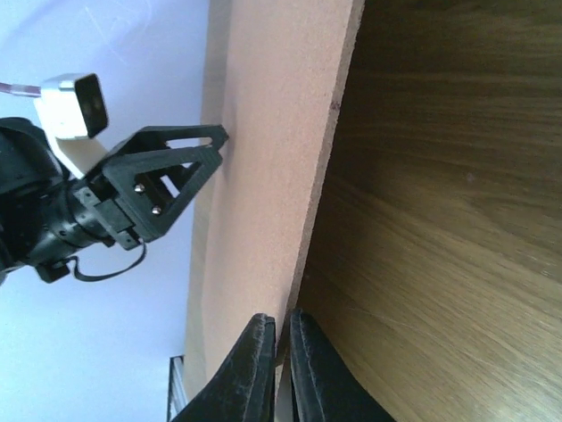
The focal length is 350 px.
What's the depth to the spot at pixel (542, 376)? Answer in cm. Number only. 10.1
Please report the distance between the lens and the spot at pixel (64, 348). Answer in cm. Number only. 51.8
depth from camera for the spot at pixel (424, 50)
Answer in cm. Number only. 13.9
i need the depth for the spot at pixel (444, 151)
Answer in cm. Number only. 13.0
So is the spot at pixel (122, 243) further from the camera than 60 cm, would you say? no
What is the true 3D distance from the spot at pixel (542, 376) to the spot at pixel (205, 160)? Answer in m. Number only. 0.225
